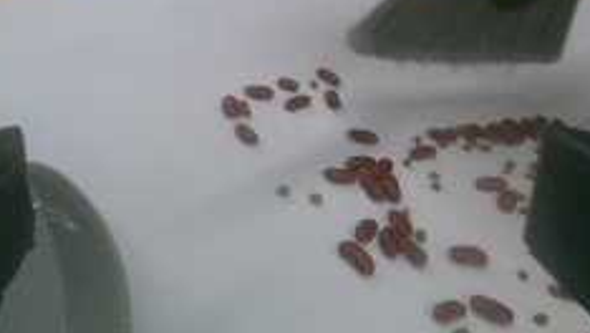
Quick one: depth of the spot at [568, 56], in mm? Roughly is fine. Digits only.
438
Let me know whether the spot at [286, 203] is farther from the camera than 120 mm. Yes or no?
yes
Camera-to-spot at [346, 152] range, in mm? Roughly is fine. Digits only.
292
